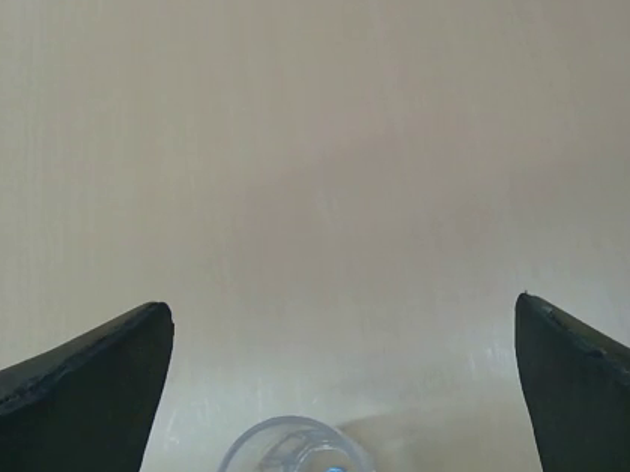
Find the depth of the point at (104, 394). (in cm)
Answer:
11.4 cm
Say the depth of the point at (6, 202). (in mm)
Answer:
393 mm
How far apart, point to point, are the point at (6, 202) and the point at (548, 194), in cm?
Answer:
33.1 cm
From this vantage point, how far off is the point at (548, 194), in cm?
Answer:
30.5 cm
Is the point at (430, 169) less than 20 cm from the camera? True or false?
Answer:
False
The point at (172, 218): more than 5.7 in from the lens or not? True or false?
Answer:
True
